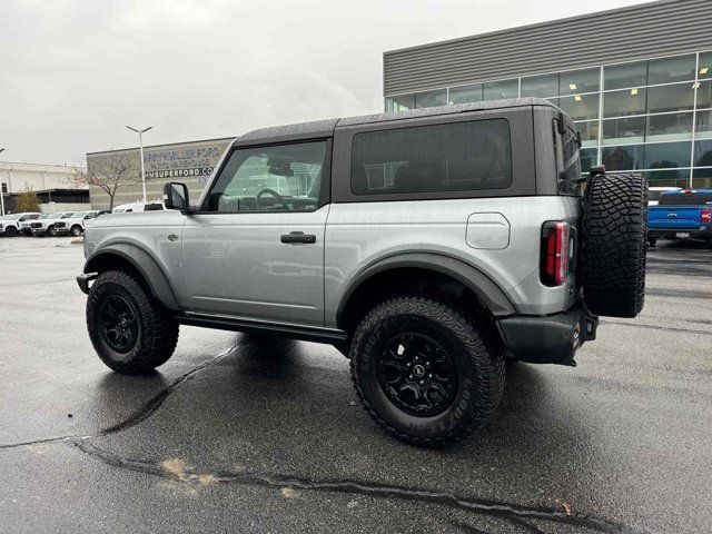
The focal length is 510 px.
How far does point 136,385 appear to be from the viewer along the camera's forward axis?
13.8 ft

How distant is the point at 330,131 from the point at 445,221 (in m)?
1.11

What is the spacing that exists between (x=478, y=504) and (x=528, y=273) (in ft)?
3.96

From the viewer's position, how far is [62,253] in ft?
62.7

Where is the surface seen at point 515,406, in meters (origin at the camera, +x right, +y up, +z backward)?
(1.15, -1.00, -3.66)

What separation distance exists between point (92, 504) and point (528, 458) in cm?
234

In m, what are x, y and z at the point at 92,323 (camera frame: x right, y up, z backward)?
(-2.35, -0.50, -4.56)

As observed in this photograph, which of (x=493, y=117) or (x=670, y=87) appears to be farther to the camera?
(x=670, y=87)

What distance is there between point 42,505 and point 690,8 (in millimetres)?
26998

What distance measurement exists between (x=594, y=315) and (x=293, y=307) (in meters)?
2.01

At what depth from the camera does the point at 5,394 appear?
4.07 m

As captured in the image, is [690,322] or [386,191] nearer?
[386,191]

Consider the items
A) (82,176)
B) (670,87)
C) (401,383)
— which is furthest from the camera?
(82,176)

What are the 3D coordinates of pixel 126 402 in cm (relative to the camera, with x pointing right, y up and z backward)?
(-174, -102, -386)

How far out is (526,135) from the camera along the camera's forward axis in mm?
2832

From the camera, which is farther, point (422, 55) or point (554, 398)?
point (422, 55)

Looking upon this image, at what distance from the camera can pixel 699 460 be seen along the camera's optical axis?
2.88 meters

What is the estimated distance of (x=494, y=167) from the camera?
292cm

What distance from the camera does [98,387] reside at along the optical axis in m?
4.17

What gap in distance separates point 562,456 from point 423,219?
1.59m

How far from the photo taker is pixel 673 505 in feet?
8.03

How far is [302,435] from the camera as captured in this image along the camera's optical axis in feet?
10.7

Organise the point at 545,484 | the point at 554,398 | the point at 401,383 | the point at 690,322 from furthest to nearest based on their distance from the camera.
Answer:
the point at 690,322 > the point at 554,398 > the point at 401,383 > the point at 545,484
